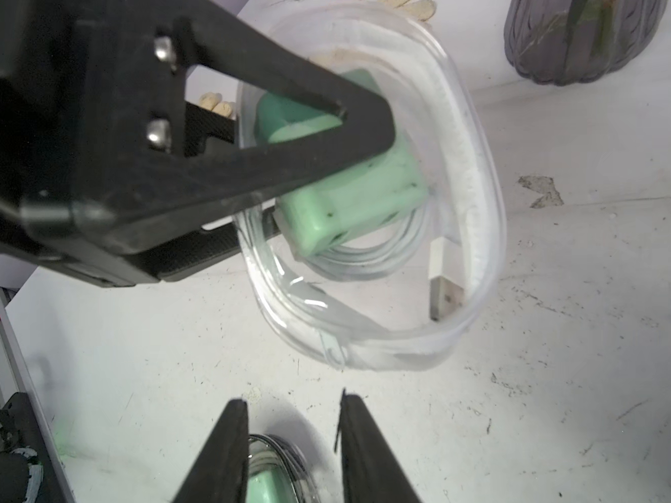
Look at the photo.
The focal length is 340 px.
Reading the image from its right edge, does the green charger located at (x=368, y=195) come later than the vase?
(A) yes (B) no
(A) yes

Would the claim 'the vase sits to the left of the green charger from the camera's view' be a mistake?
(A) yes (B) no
(A) yes

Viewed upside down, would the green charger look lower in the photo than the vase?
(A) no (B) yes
(A) no

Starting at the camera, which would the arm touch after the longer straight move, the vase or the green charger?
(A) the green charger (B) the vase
(B) the vase

